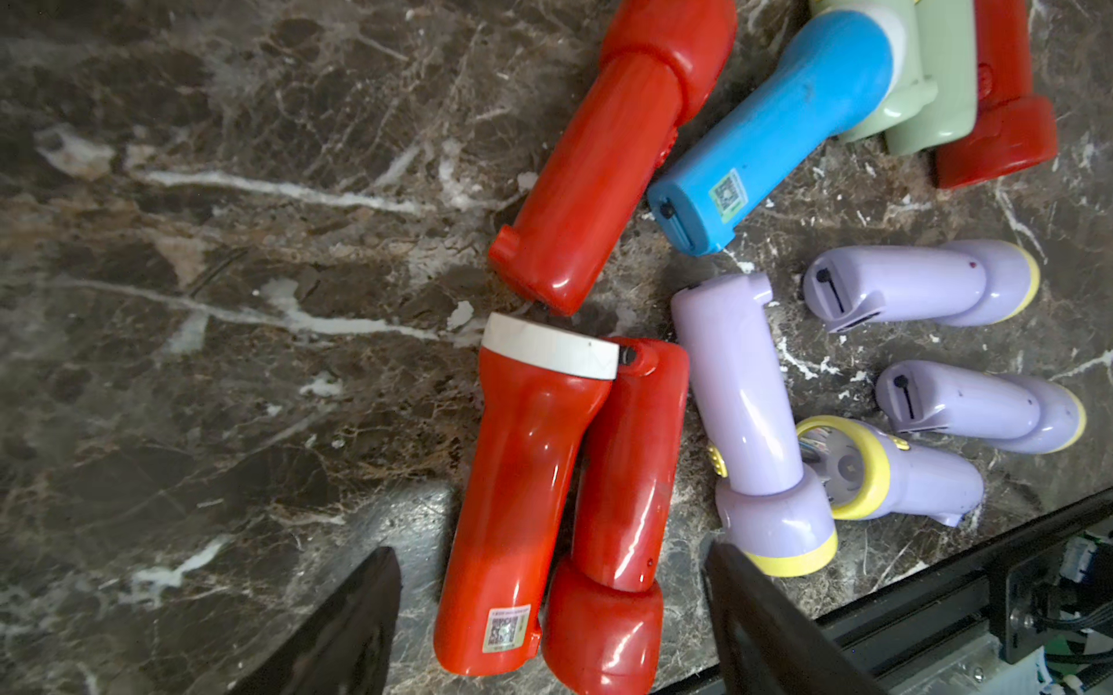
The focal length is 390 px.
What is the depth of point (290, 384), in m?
0.136
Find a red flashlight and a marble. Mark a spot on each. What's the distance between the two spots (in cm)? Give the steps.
Red flashlight: at (670, 39), depth ≈ 13.4 cm
Marble: at (268, 167), depth ≈ 13.1 cm
Difference across the image ≈ 14.2 cm
Depth difference = 13.4 - 13.1 = 0.3 cm
Total distance = sqrt(difference across the image^2 + depth difference^2) = sqrt(14.2^2 + 0.3^2) = 14.2 cm
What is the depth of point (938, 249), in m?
0.203
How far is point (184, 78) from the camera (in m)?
0.122
